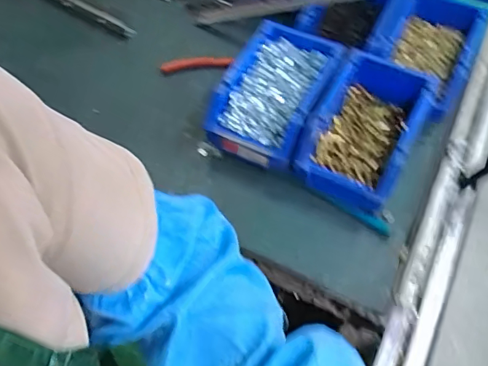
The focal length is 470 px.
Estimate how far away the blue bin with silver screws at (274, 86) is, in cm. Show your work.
Opposite edges: (300, 31), (236, 157)
True size ~ 16.3 cm
Size in the image = sqrt((300 - 236)**2 + (157 - 31)**2) = 141 px
Depth = focal length * true size / size in the image = 470 * 16.3 / 141 = 54.3 cm
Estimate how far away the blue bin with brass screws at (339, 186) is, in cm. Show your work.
Opposite edges: (394, 64), (329, 197)
True size ~ 16.2 cm
Size in the image = sqrt((394 - 329)**2 + (197 - 64)**2) = 148 px
Depth = focal length * true size / size in the image = 470 * 16.2 / 148 = 51.4 cm
